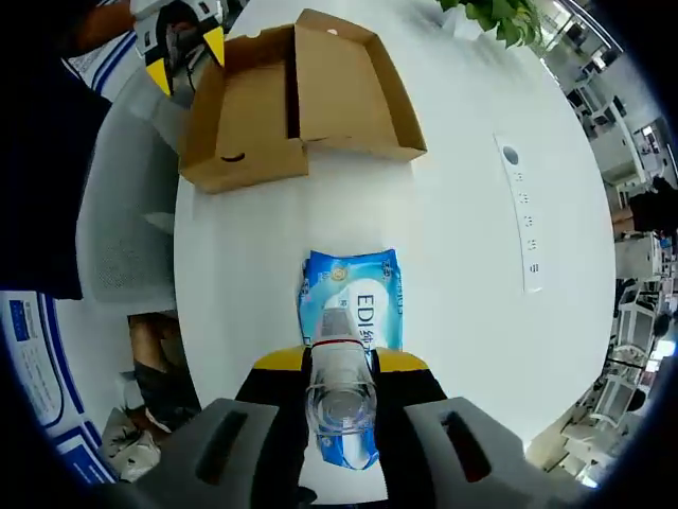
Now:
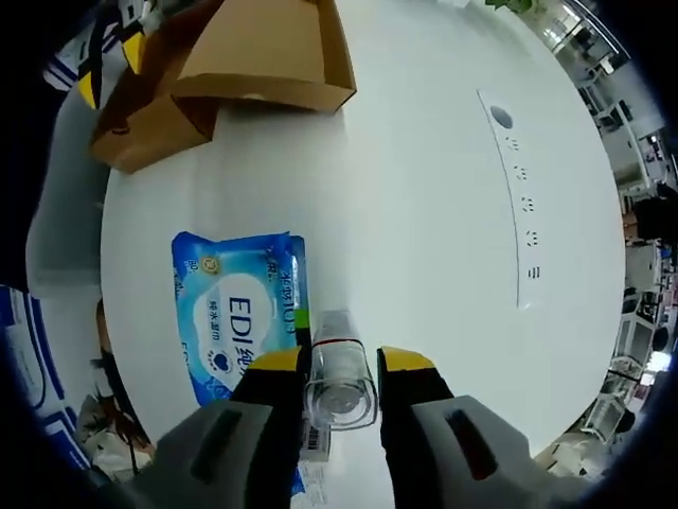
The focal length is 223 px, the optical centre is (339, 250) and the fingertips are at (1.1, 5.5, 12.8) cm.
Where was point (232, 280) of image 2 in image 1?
[359, 283]
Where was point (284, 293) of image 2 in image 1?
[398, 288]
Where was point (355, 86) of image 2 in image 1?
[425, 148]
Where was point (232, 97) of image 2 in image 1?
[346, 149]
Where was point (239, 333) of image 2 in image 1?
[364, 320]
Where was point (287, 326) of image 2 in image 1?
[399, 309]
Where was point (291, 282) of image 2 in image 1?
[401, 281]
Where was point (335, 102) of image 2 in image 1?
[411, 158]
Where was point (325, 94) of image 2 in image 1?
[404, 152]
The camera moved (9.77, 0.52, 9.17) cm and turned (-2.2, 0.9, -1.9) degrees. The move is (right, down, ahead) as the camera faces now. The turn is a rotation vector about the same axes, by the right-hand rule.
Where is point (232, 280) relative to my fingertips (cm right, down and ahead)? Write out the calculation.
In image 1: (359, 283)
Lens distortion: too large to triangulate
Depth by eye ~ 15.3 cm
Right of the camera ~ -8.1 cm
Down from the camera ~ 2.3 cm
From the fingertips = (right, down, depth) - fingertips = (-8.1, 2.3, 15.3) - (1.1, 5.5, 12.8) = (-9.2, -3.2, 2.5) cm
Is that point where the fingertips would close? no
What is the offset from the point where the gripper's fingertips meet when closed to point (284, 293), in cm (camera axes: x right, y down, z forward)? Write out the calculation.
In image 1: (398, 288)
Lens distortion: small
Corrected for the turn = (398, 288) rotated by (2.2, -0.9, 1.9) degrees = (393, 281)
Parallax in x = 393 - 284 = 109 px
Pixels from centre = 393 - 339 = 54 px
Depth = (focal length * move right - pixels from centre * move ahead) / parallax = (223 * 9.77 - 54 * 9.17) / 109 = (2178.71 - 495.18) / 109 = 1683.53 / 109 = 15.4 cm
Right of the camera ~ -4.0 cm
Down from the camera ~ 3.0 cm
From the fingertips = (right, down, depth) - fingertips = (-4.0, 3.0, 15.4) - (1.1, 5.5, 12.8) = (-5.1, -2.5, 2.6) cm
Is that point where the fingertips would close? no
